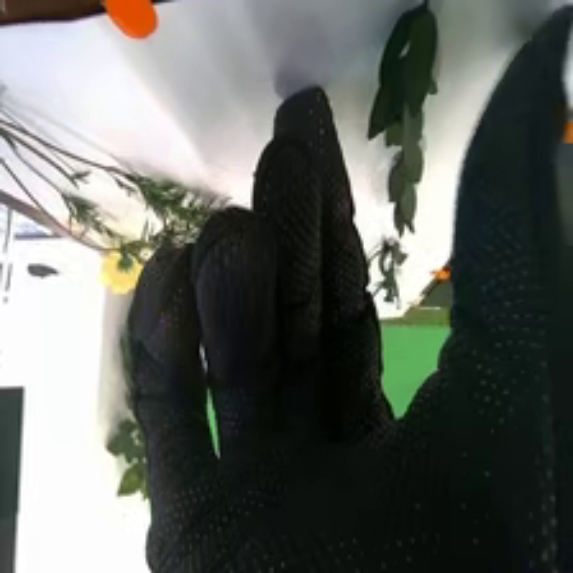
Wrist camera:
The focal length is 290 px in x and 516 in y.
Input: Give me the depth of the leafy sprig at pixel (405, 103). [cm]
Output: 11.1 cm.
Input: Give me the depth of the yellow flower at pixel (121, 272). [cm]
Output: 24.4 cm.
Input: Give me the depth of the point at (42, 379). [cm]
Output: 238.6 cm.
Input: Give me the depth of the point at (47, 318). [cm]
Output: 242.2 cm.
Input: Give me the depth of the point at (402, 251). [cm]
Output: 23.9 cm.
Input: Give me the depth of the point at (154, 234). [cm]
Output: 20.0 cm.
